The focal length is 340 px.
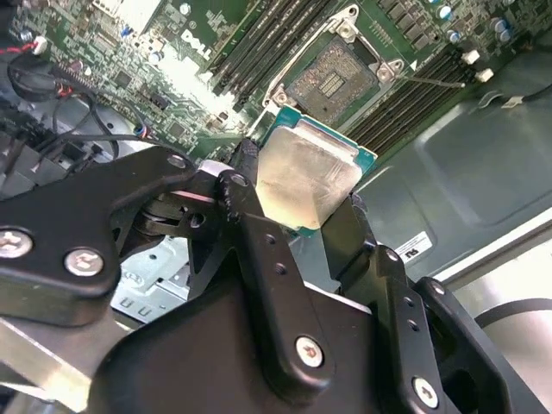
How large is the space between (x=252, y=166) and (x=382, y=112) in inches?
7.94

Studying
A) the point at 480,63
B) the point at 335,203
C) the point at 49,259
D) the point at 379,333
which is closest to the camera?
the point at 49,259

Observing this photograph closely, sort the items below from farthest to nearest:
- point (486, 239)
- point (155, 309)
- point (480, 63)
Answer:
point (155, 309) > point (480, 63) > point (486, 239)

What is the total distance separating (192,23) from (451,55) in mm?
200

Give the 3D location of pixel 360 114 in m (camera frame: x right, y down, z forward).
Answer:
(0.074, -0.078, 0.294)

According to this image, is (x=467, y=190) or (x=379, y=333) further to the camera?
(x=467, y=190)

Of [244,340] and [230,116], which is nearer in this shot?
[244,340]

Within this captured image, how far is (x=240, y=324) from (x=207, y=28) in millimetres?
253

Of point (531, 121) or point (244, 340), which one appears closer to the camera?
point (244, 340)

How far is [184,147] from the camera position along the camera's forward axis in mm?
318

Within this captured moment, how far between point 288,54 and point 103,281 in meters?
0.251

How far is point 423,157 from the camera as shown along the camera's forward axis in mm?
290

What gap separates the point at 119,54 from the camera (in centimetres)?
27.2

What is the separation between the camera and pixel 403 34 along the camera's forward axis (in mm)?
259

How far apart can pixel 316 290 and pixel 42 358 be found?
0.060 meters

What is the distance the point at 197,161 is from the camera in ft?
1.069

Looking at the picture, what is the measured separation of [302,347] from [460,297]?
1.188ft

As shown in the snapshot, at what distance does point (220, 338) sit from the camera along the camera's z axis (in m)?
0.064

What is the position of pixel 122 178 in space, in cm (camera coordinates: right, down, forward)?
(-3.8, -0.7, 8.5)

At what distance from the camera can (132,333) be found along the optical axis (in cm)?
6.1

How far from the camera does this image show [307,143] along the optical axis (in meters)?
0.133

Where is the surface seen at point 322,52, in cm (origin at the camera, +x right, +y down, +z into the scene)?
(3.7, -11.9, 26.5)

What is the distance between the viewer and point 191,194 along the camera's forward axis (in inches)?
4.09
